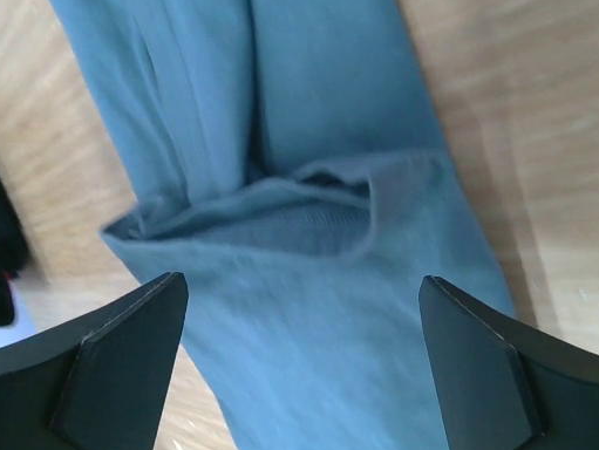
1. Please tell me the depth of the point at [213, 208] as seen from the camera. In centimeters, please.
It's about 21.7 cm away.
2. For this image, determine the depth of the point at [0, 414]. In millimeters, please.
62 mm or so.
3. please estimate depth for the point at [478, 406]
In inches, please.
The point at [478, 406] sits about 3.9 in away.
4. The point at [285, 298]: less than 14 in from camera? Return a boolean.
True
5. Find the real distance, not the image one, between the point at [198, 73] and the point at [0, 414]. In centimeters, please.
I'd say 17.5 cm.
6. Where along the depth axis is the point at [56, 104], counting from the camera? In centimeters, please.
I'd estimate 36.8 cm.
